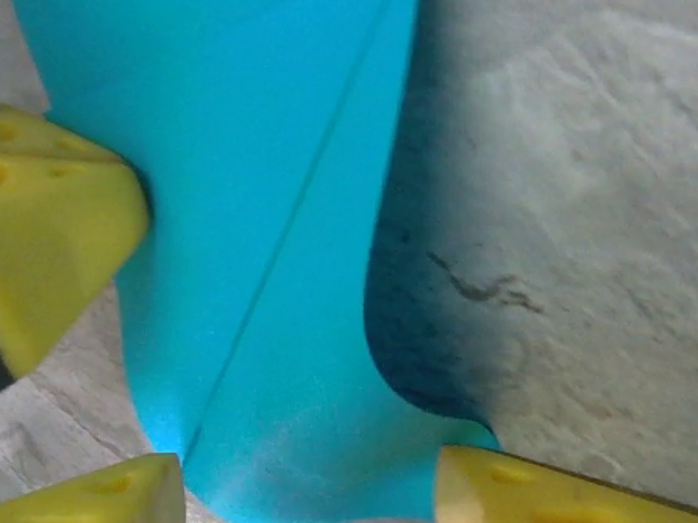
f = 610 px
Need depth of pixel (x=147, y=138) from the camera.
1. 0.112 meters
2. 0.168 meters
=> 1.
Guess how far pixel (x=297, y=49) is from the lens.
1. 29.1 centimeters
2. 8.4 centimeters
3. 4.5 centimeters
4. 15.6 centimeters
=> 2.
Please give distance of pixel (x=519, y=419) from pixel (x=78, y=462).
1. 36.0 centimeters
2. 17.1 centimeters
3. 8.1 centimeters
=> 2.
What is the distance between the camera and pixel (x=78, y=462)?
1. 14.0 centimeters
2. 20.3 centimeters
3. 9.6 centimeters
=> 2.
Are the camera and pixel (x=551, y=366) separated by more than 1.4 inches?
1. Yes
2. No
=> 1.
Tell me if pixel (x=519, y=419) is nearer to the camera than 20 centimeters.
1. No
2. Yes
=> 2.
